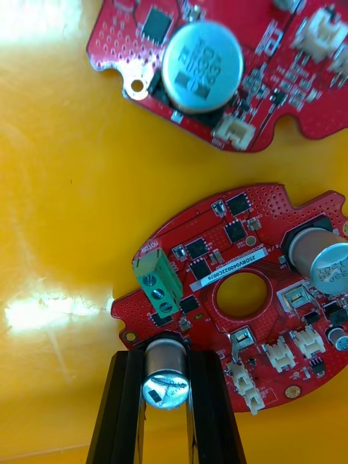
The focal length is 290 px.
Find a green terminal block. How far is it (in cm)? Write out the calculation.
Position in the image: (159, 279)
Edge pixels: (144, 255), (176, 312)
Span in pixels = sqrt((176 - 144)**2 + (312 - 255)**2) = 65 px
True span ~ 2.0 cm
Depth = focal length * true span / span in pixels = 290 * 2.0 / 65 = 8.9 cm
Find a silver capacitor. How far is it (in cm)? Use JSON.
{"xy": [167, 373], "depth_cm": 9.0}
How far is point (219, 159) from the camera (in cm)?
8.7
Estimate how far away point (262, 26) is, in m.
0.065
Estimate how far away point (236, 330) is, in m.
0.107
